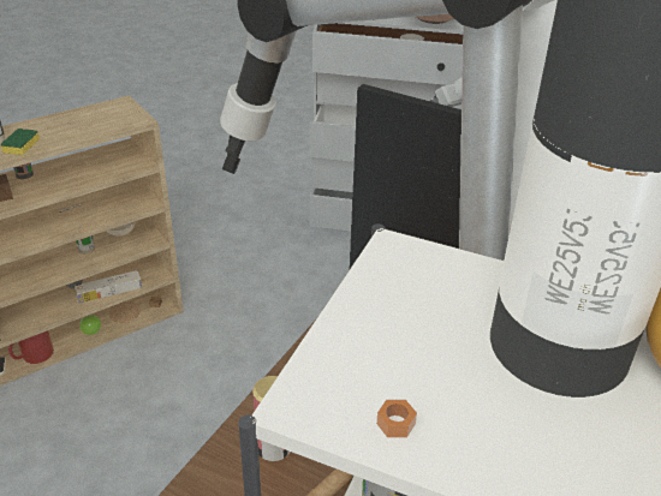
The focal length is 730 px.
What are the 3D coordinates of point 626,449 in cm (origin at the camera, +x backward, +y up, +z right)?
(-40.4, -11.1, 16.3)

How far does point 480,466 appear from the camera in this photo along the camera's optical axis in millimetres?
393

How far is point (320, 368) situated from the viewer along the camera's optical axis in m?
0.449

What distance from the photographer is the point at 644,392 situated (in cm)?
43.8

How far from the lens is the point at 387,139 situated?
123.5 centimetres

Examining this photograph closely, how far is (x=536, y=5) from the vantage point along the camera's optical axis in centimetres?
86.0

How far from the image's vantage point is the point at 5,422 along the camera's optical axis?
2.087 metres

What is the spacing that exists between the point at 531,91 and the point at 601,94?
0.616m

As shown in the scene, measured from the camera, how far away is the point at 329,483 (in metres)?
1.038

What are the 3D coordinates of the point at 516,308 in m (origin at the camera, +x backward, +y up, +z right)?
(-0.424, -0.035, 0.108)

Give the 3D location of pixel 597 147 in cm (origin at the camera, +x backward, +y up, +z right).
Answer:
(-34.0, 4.7, 12.5)

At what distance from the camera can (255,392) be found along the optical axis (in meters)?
1.029

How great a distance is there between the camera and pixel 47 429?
2.070 meters
